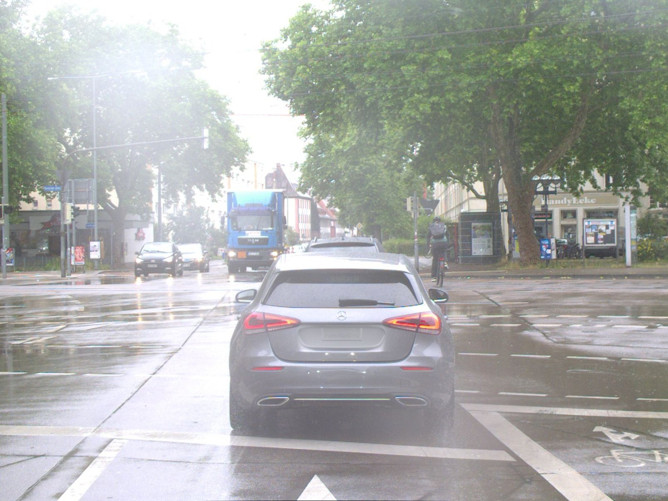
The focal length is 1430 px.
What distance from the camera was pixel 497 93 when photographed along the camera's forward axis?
62.3 meters

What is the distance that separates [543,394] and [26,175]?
230ft

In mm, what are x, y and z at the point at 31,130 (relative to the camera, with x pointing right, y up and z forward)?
(-16031, 6348, 75738)

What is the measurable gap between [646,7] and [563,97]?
10659mm

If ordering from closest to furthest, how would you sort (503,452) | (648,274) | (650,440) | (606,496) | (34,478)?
(606,496) → (34,478) → (503,452) → (650,440) → (648,274)

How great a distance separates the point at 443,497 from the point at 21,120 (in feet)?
225

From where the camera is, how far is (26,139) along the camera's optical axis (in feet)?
249

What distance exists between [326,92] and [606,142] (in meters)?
19.0

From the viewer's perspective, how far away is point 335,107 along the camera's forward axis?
6341 centimetres

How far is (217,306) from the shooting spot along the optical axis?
414 inches

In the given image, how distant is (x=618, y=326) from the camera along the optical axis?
22.6 metres

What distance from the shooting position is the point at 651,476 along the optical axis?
9.26m

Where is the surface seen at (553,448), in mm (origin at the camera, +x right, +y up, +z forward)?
(1584, -1420, 10351)

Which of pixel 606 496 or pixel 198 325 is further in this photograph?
pixel 198 325

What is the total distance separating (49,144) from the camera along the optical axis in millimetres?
76187

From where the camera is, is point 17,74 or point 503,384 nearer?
point 503,384

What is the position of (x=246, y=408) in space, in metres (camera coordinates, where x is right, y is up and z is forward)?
(-0.64, -1.14, 10.44)

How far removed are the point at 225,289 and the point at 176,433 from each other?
3.70 ft

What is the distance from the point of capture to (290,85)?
59989 millimetres

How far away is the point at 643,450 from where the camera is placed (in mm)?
10530

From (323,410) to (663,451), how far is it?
8.27 feet

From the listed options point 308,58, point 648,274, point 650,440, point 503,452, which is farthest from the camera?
point 308,58

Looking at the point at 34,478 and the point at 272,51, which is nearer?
the point at 34,478
